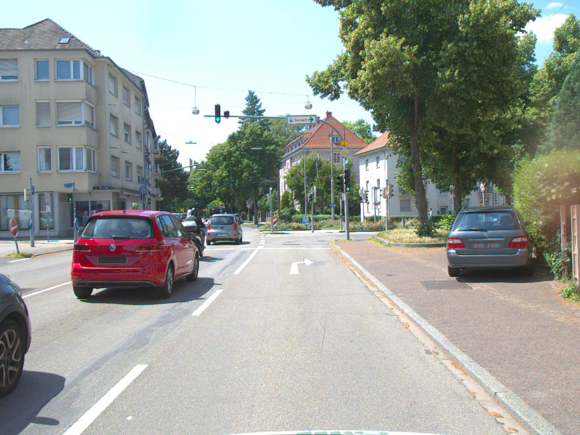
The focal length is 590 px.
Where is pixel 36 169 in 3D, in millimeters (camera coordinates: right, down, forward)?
(-17164, -3133, 40244)

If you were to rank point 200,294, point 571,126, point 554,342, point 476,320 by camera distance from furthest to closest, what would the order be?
point 571,126 > point 200,294 > point 476,320 > point 554,342

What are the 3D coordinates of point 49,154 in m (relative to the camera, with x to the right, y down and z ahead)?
(-17.21, -4.27, 42.54)

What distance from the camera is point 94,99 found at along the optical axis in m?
42.0

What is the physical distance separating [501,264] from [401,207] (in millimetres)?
67013

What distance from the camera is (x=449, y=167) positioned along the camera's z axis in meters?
31.1

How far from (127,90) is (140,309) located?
43247 millimetres

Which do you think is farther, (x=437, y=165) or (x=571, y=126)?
(x=437, y=165)

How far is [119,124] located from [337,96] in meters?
27.1

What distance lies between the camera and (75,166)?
4050cm

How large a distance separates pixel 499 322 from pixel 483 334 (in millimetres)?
871

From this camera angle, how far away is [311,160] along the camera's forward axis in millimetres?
78721

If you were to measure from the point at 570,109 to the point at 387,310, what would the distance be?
31.8ft

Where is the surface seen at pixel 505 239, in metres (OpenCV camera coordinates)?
(4.38, 0.42, 11.73)

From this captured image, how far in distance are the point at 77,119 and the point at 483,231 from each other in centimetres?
3478

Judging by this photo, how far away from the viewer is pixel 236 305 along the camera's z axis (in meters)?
10.1

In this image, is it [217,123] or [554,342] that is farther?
[217,123]

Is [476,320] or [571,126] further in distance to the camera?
[571,126]

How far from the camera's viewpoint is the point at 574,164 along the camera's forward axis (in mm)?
11907

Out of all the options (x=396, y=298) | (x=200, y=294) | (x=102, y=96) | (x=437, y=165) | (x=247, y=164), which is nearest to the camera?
(x=396, y=298)

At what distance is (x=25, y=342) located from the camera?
537 centimetres

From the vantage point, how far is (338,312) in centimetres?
928

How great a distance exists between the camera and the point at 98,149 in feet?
140
